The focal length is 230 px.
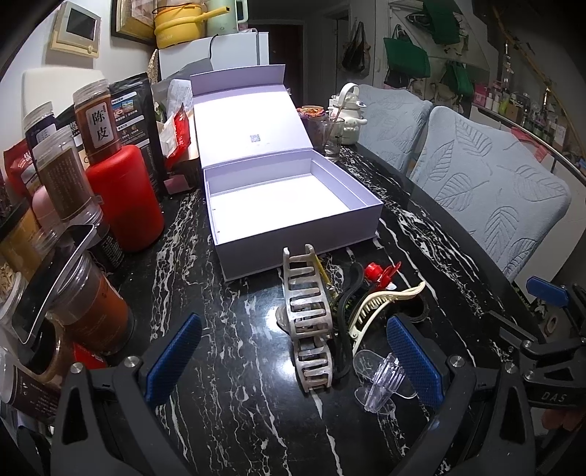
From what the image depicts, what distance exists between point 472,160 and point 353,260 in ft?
1.468

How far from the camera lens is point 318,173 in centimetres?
43.1

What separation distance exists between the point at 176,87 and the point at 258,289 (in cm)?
58.1

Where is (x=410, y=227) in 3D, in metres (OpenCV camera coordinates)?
(0.197, -0.034, 0.337)

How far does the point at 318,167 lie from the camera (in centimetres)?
42.8

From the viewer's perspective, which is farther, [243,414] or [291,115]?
[291,115]

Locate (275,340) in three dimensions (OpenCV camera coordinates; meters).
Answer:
(-0.017, 0.092, 0.211)

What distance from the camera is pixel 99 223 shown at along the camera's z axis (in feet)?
0.677

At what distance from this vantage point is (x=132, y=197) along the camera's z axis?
0.831 feet

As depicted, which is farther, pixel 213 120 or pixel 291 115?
pixel 291 115

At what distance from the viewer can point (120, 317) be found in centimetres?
18.6

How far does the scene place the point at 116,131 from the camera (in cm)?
21.5

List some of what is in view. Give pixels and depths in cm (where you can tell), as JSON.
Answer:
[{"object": "black clip", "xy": [348, 293], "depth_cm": 19.5}, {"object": "clear clip", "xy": [381, 381]}, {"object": "red canister", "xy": [125, 197], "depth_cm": 24.3}, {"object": "red clip", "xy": [381, 272], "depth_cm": 22.8}, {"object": "black marble table", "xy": [238, 366], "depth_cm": 18.9}, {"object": "big grey clip", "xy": [308, 315], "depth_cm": 17.3}]

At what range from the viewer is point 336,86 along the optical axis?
247.6 cm

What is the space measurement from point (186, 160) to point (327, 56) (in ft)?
10.790

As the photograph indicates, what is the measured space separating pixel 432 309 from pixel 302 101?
13.216ft

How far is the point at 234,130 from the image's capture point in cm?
39.7

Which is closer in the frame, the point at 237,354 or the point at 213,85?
the point at 237,354
